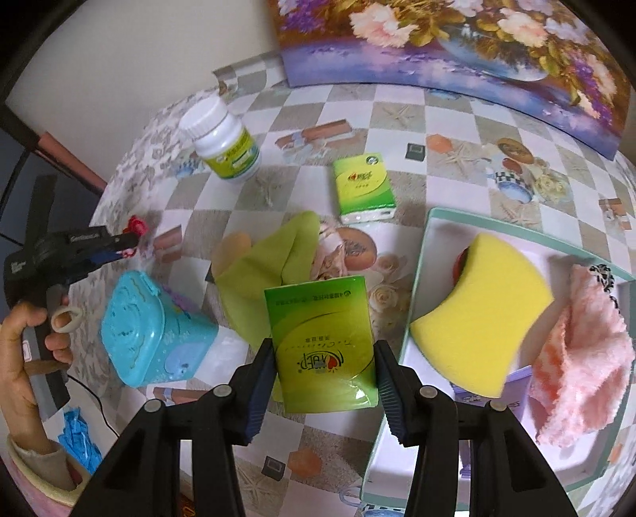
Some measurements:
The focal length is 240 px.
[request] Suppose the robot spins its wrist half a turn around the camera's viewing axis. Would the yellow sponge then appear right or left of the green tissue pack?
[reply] left
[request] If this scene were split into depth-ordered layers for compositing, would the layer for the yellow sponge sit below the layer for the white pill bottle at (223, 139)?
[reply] no
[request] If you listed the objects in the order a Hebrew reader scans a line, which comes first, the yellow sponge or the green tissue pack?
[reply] the yellow sponge
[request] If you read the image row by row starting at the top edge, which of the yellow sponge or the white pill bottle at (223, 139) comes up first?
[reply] the white pill bottle
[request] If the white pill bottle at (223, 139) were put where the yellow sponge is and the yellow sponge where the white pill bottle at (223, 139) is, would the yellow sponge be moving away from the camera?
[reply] yes
